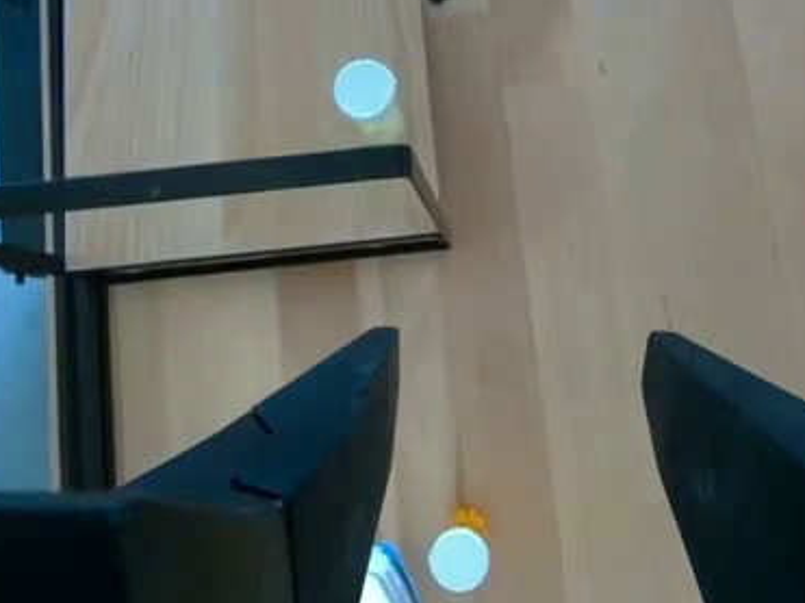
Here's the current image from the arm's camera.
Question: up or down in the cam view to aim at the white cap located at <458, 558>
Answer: down

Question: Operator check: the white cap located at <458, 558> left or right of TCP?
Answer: left

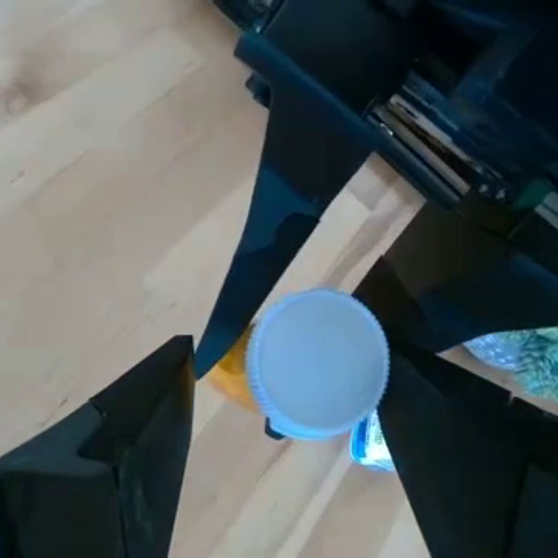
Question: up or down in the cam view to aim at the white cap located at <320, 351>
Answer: up

